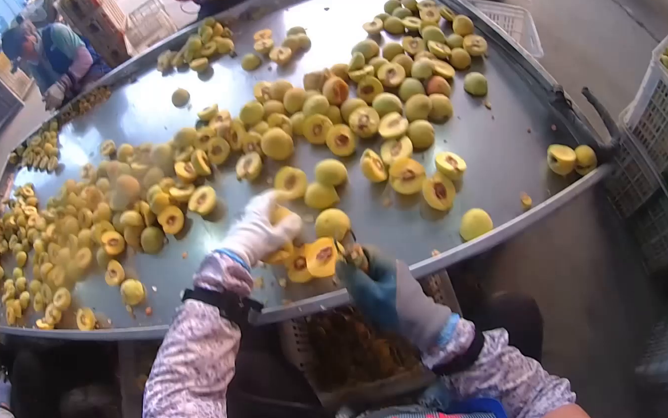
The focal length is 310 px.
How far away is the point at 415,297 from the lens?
0.329m

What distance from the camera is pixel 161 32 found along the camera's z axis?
1.307 metres

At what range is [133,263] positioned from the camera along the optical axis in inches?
23.30

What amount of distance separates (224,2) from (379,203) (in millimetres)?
1044

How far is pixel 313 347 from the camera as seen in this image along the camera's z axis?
2.274 ft

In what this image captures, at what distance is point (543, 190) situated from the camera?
490mm

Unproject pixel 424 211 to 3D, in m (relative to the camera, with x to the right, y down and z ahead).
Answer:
(0.162, 0.008, 0.532)

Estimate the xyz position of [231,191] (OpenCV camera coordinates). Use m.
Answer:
(-0.218, -0.036, 0.628)

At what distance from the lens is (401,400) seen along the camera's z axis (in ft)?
1.494

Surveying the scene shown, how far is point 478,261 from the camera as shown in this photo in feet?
2.401

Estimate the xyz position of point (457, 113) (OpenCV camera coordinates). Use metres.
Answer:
(0.264, -0.188, 0.582)

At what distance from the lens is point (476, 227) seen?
0.463 metres

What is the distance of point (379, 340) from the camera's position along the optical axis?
2.038 ft
